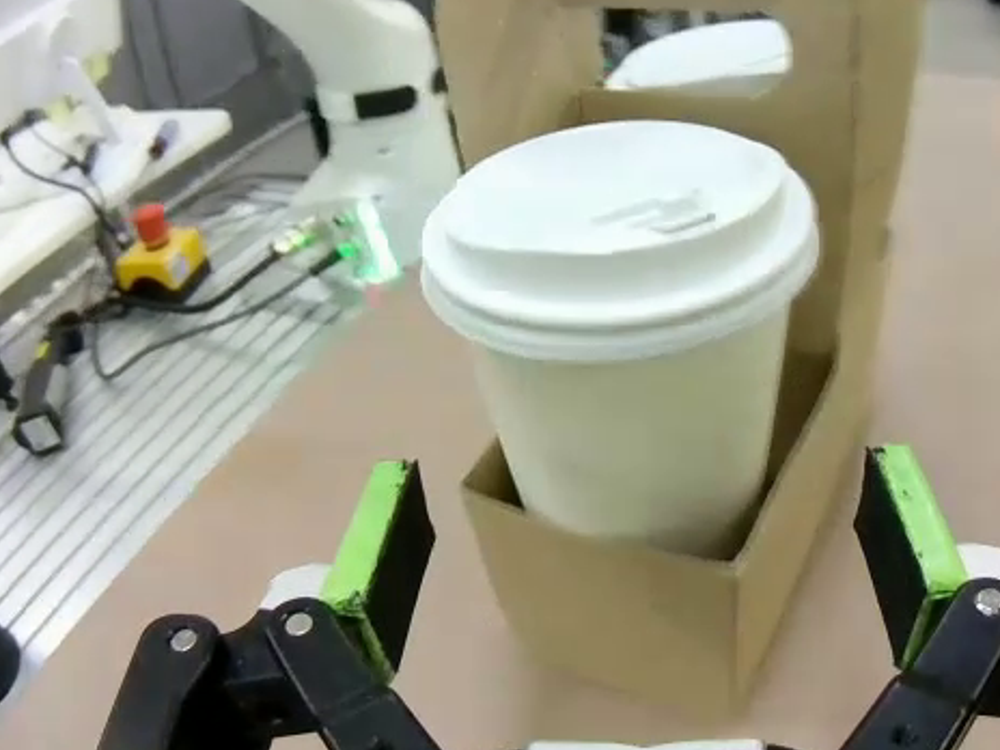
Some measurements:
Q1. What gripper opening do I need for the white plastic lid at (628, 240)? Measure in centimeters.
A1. 8.3 cm.

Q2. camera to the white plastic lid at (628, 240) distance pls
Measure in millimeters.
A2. 145 mm.

